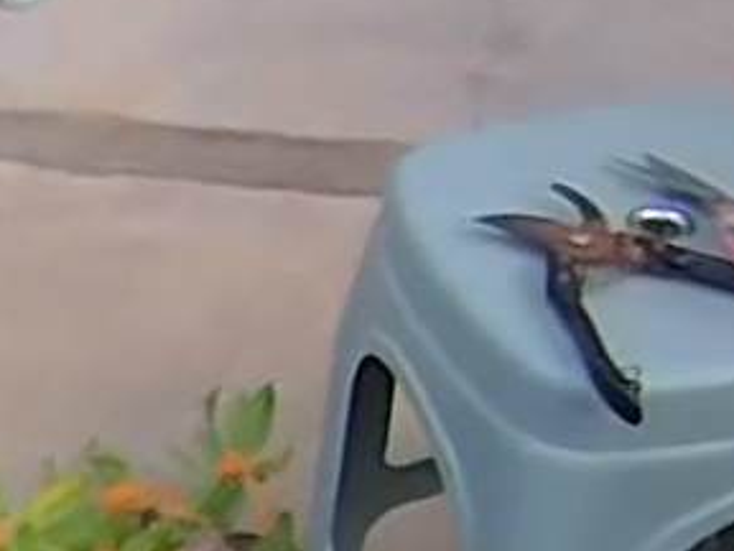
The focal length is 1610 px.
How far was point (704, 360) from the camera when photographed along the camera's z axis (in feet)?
2.772

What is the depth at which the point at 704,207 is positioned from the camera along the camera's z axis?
0.976m

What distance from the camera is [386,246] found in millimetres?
998

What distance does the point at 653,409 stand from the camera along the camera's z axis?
2.719 feet

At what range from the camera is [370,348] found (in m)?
1.010

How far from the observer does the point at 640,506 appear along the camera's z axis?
85.5cm

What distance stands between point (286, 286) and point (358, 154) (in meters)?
0.285

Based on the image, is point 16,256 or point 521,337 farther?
point 16,256

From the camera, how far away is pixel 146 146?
2038mm

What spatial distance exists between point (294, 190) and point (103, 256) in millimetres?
329

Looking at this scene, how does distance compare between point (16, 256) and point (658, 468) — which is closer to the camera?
point (658, 468)

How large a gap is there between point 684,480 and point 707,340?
0.075m

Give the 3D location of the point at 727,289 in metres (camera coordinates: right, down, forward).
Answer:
(0.198, 0.008, 0.904)

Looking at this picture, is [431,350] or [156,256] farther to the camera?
[156,256]

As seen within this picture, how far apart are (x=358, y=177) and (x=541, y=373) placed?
1179 millimetres

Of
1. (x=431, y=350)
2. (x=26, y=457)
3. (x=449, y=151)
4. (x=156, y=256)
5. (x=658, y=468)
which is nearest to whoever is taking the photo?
(x=658, y=468)

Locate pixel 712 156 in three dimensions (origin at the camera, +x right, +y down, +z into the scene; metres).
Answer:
(0.218, -0.075, 1.040)

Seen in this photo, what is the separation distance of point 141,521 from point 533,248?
0.477 meters

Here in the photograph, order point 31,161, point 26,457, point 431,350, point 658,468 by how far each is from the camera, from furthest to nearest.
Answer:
1. point 31,161
2. point 26,457
3. point 431,350
4. point 658,468

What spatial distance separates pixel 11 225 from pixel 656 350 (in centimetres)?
121.0

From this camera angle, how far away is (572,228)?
0.939 m

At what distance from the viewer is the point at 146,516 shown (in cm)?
126.1

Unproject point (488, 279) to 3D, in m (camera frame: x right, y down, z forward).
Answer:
(0.067, 0.002, 0.904)
